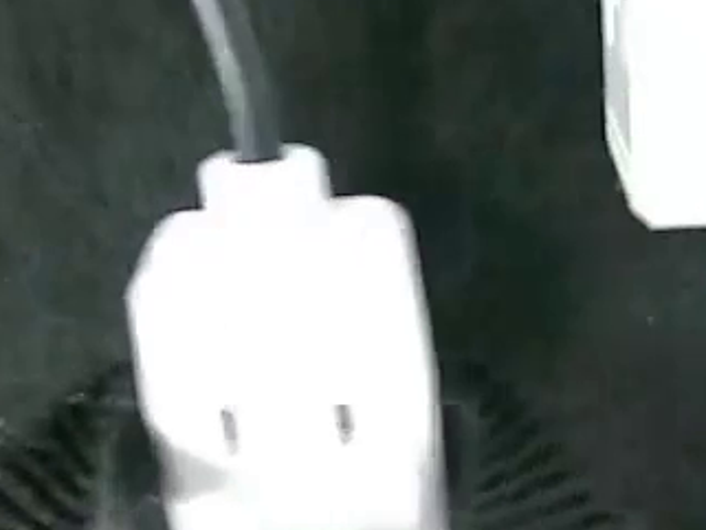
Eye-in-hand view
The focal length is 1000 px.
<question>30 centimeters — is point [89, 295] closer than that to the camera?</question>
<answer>yes</answer>
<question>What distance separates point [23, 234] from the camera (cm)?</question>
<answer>Maybe 13.6 centimeters.</answer>
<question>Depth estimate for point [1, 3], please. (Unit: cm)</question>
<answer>Around 12.3 centimeters.</answer>
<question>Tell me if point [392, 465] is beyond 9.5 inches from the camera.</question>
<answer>no</answer>
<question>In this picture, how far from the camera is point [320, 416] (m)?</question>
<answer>Maybe 0.103 meters.</answer>
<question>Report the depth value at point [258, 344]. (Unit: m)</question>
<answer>It's about 0.102 meters away.</answer>
